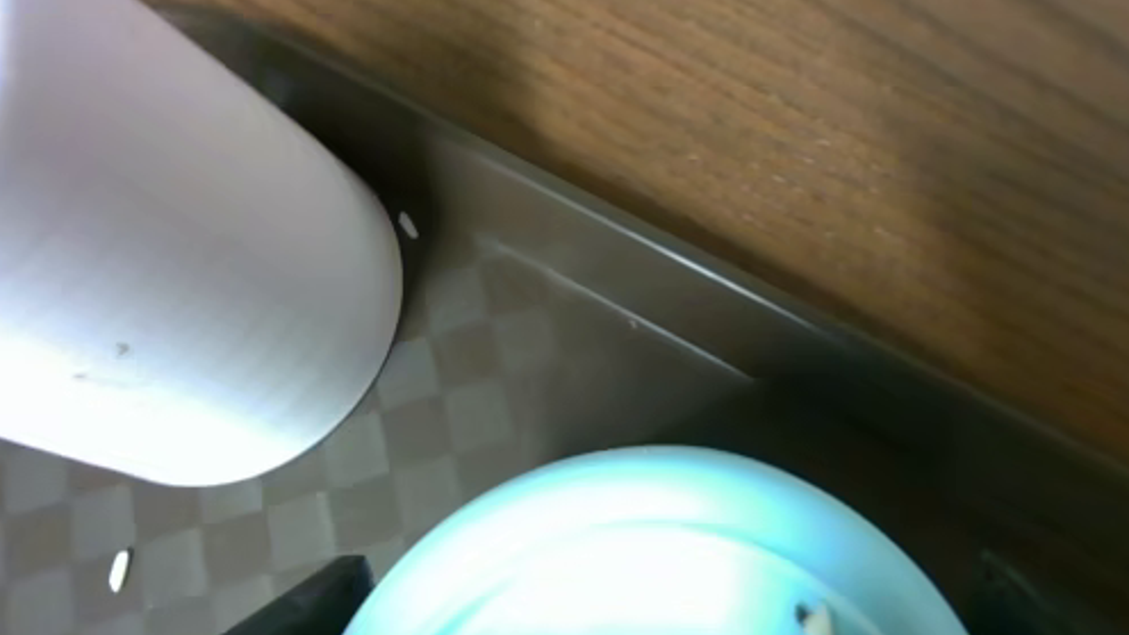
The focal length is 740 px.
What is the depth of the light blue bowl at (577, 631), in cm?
6.9
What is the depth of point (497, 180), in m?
0.152
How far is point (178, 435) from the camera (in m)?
0.117
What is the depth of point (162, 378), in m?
0.103
